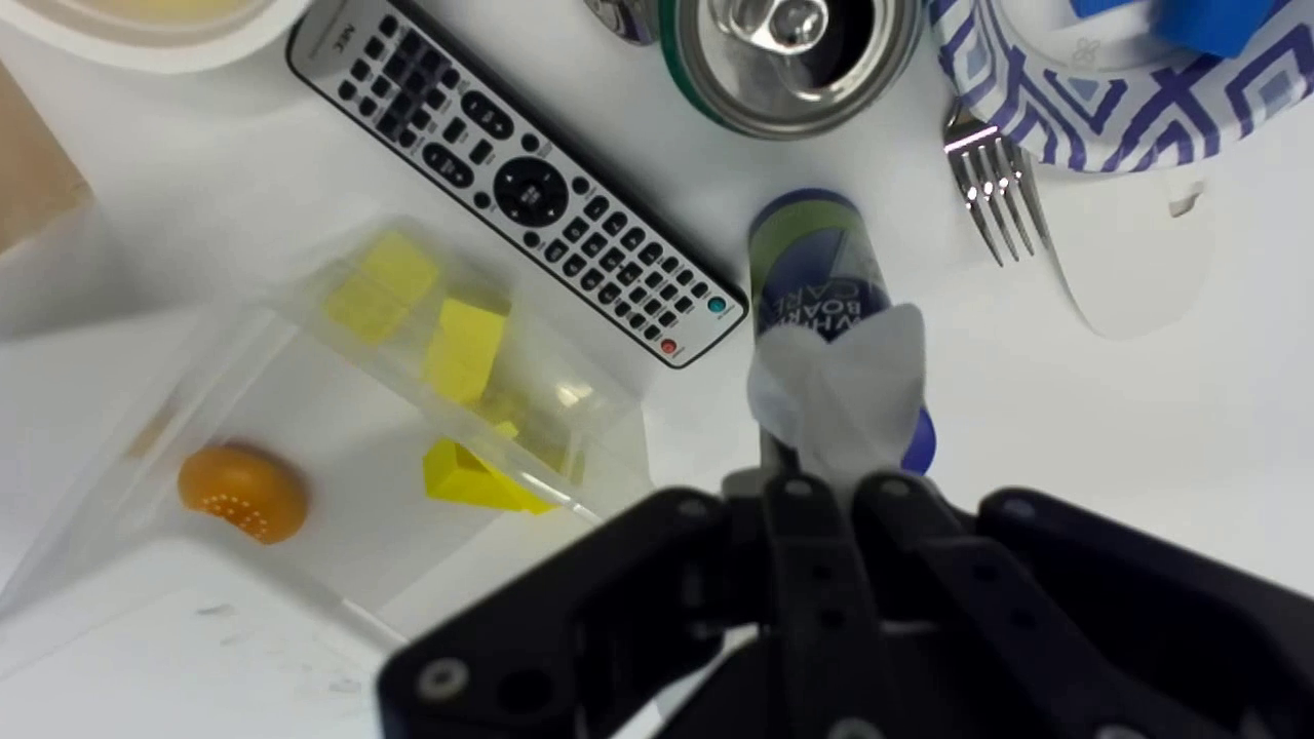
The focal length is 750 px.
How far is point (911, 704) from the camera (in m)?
0.083
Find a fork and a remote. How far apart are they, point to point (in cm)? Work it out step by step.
Fork: pixel (989, 179), depth ~ 29.8 cm
Remote: pixel (525, 185), depth ~ 29.6 cm
Gap in the image plane ~ 18.3 cm
Depth gap = 29.8 - 29.6 = 0.2 cm
Distance = sqrt(gap in the image plane**2 + depth gap**2) = sqrt(18.3**2 + 0.2**2) = 18.3 cm
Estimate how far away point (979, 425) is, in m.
0.381
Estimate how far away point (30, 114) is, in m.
0.313
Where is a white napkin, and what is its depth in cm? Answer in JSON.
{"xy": [853, 395], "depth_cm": 15.6}
